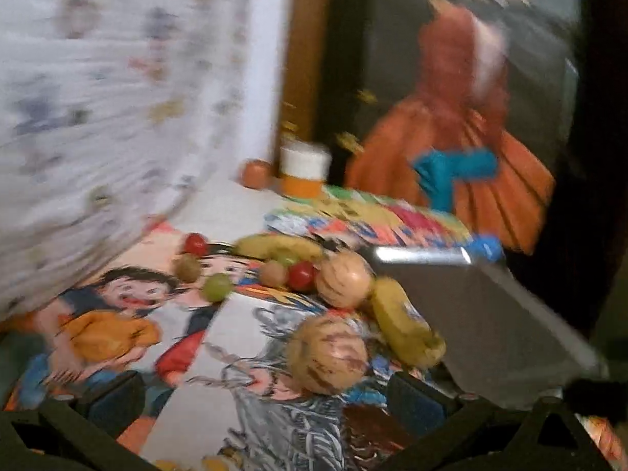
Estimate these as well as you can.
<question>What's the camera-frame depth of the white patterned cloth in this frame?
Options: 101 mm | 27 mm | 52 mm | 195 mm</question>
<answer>195 mm</answer>
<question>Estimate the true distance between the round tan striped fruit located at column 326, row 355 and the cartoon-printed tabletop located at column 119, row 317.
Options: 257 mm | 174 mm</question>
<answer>174 mm</answer>
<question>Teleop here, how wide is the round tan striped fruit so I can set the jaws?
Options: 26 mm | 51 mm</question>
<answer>51 mm</answer>
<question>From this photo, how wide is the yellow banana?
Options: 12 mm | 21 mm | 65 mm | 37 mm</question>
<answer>37 mm</answer>
